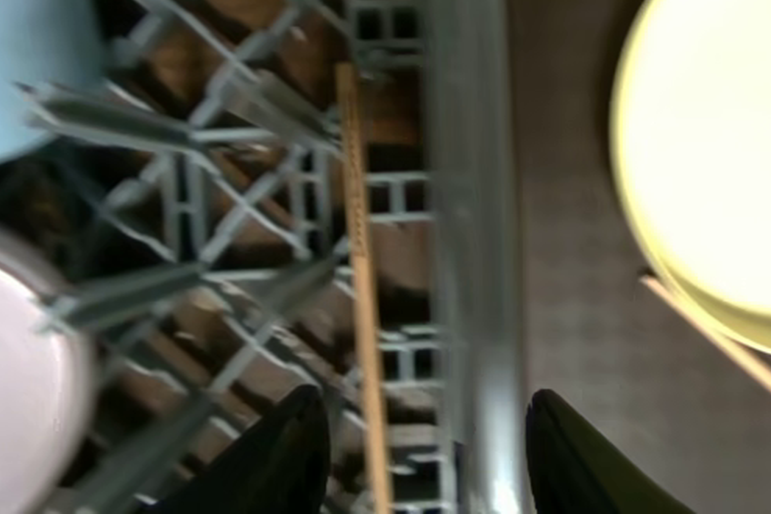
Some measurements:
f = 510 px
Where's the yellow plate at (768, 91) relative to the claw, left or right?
right
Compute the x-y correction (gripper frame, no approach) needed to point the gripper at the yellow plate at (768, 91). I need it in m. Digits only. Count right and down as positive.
(0.143, -0.033)
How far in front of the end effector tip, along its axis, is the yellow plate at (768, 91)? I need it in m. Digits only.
0.145
